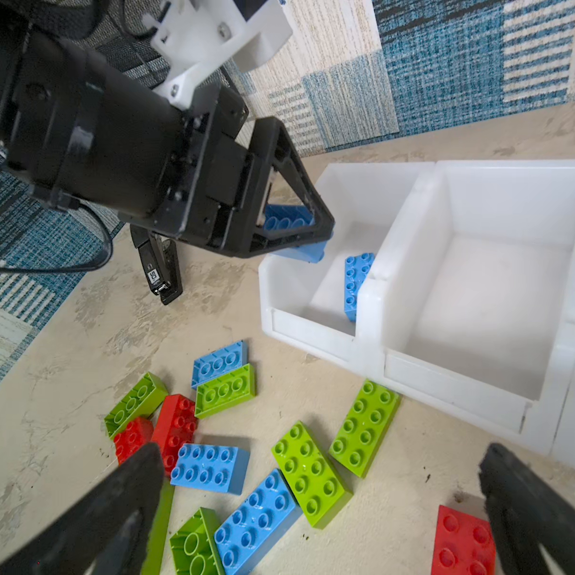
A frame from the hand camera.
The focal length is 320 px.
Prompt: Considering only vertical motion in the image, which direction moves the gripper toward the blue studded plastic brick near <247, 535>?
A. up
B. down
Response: B

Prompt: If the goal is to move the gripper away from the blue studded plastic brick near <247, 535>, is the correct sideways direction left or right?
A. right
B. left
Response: A

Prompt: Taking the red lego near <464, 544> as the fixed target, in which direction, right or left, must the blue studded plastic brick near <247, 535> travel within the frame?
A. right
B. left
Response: A

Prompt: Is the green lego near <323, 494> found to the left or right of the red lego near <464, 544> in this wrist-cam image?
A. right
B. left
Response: B

